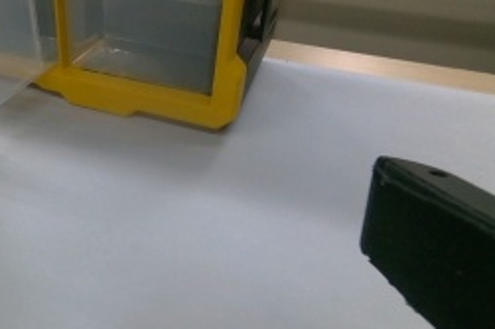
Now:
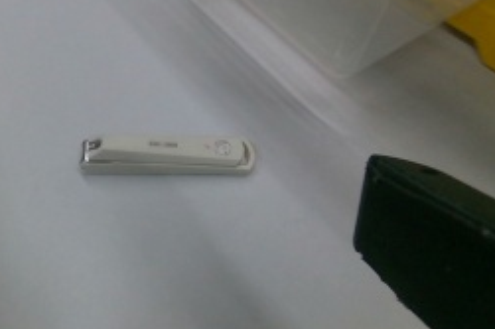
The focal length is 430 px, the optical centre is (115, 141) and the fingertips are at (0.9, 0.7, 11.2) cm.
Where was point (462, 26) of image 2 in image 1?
[48, 86]
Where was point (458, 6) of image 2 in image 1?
[34, 75]
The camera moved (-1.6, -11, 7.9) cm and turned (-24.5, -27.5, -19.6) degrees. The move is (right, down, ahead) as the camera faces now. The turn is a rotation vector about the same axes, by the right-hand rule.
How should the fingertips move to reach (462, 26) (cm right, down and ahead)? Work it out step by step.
In image 1: (48, 86)
Lens distortion: small
Without the rotation = (48, 86) rotated by (24.5, 27.5, 19.6) degrees = (333, -120)
Shift in y = -120 - 26 = -146 px
Pixels from centre = -120 - 141 = -261 px
Depth = (focal length × move down - pixels from centre × move ahead) / shift = (430 × (-11) - (-261) × 7.9) / (-146) = (-4730 - (-2061.9)) / (-146) = -2668.1 / (-146) = 18.3 cm
Right of the camera = (x - centre x) × depth / focal length = (462 - 115) × 18.3 / 430 = 14.8 cm
Down from the camera = (y - centre y) × depth / focal length = (26 - 141) × 18.3 / 430 = -4.9 cm
From the fingertips = (right, down, depth) - fingertips = (14.8, -4.9, 18.3) - (0.9, 0.7, 11.2) = (13.9, -5.6, 7.1) cm
Would the fingertips close on that exact spot? no
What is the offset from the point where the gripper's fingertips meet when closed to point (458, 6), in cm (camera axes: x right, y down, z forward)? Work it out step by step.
In image 1: (34, 75)
Lens distortion: small
Without the rotation = (34, 75) rotated by (24.5, 27.5, 19.6) degrees = (322, -139)
Shift in y = -139 - 6 = -145 px
Pixels from centre = -139 - 141 = -280 px
Depth = (focal length × move down - pixels from centre × move ahead) / shift = (430 × (-11) - (-280) × 7.9) / (-145) = (-4730 - (-2212)) / (-145) = -2518 / (-145) = 17.4 cm
Right of the camera = (x - centre x) × depth / focal length = (458 - 115) × 17.4 / 430 = 13.9 cm
Down from the camera = (y - centre y) × depth / focal length = (6 - 141) × 17.4 / 430 = -5.5 cm
From the fingertips = (right, down, depth) - fingertips = (13.9, -5.5, 17.4) - (0.9, 0.7, 11.2) = (13.0, -6.2, 6.2) cm
Would the fingertips close on that exact spot? no
